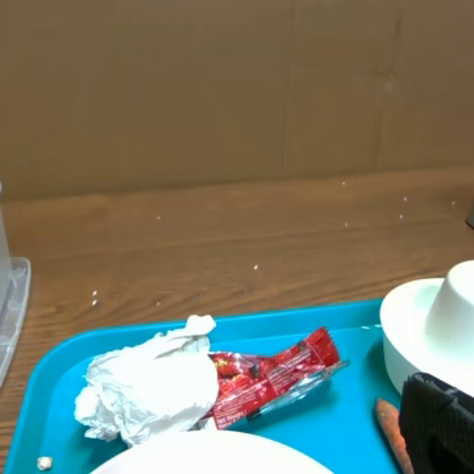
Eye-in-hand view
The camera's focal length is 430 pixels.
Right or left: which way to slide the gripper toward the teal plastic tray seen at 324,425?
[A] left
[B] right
B
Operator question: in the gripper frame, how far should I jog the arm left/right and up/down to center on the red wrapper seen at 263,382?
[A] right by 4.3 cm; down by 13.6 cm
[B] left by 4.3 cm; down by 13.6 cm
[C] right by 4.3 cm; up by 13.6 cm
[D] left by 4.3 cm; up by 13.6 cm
A
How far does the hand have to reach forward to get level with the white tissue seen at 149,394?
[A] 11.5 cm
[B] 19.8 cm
A
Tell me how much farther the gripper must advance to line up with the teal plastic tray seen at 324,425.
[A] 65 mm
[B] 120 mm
B
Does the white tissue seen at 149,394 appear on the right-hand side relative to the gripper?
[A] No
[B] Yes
A
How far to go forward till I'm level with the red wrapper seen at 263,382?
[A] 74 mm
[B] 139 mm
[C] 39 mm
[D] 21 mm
B
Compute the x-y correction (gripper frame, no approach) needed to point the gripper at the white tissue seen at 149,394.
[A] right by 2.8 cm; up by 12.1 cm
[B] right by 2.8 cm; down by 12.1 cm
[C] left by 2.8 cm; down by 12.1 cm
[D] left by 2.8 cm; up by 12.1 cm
C
